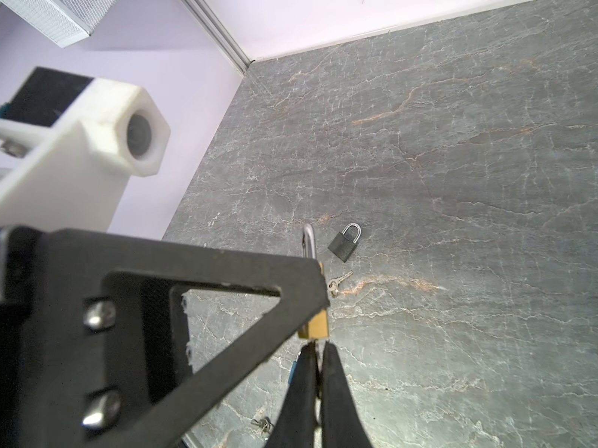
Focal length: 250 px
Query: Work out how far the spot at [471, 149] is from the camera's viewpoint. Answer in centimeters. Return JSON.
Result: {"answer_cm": 30.3}
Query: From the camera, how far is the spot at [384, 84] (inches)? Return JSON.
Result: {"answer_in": 16.4}
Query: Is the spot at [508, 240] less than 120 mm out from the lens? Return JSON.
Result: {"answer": false}
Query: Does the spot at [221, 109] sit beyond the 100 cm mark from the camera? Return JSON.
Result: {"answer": false}
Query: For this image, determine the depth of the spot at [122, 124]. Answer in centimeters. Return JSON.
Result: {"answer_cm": 10.8}
